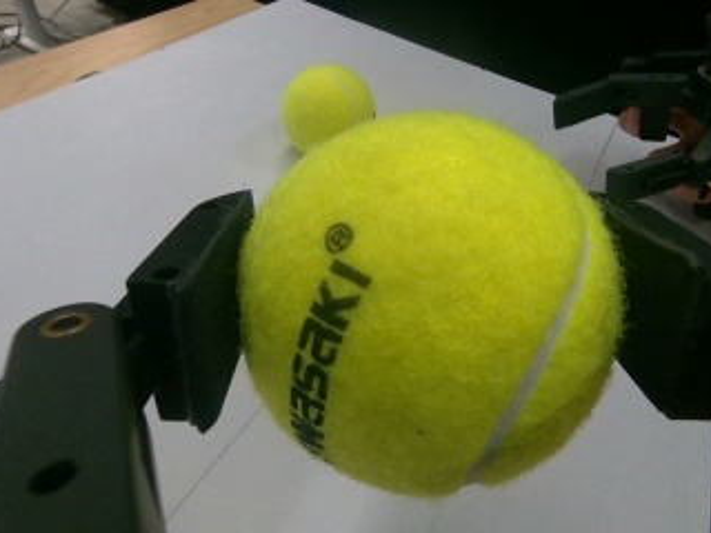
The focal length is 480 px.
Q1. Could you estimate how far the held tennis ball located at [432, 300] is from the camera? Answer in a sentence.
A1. Along the camera's viewing axis, the held tennis ball located at [432, 300] is 2.7 inches out.

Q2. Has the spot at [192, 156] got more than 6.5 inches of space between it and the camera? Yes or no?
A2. Yes

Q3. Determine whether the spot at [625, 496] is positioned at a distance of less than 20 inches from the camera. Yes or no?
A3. Yes

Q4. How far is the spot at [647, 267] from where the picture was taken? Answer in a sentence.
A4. The camera is separated from the spot at [647, 267] by 3.4 inches.

